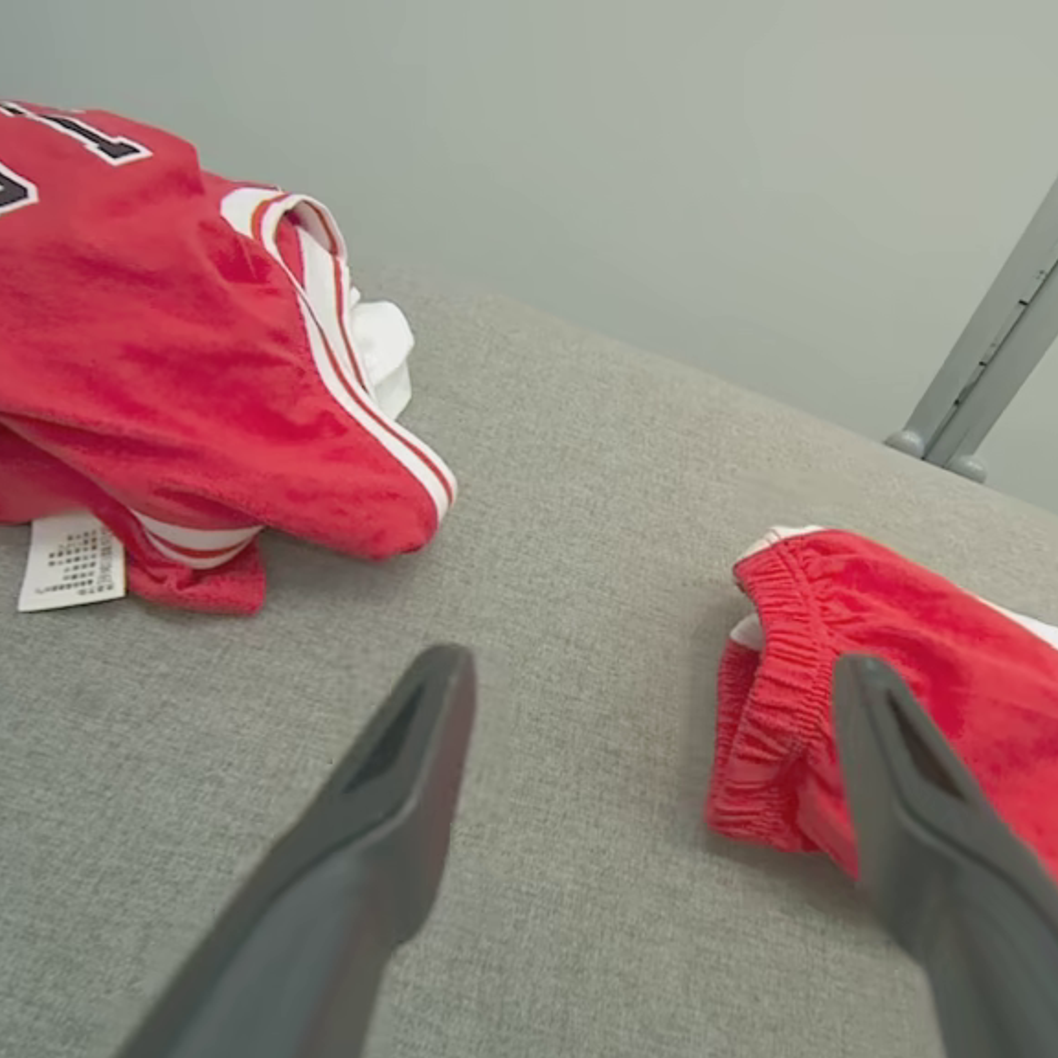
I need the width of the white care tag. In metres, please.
Looks like 0.026 meters.
